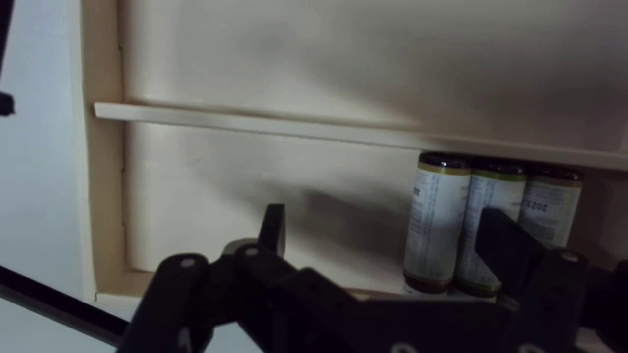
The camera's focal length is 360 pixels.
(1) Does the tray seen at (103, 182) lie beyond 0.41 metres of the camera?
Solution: No
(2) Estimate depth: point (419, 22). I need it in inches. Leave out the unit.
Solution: 6.5
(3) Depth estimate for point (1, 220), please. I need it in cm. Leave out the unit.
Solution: 19.1
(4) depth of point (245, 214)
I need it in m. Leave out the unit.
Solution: 0.187
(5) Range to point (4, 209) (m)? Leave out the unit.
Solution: 0.190
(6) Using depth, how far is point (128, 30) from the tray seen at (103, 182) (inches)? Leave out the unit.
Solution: 2.8
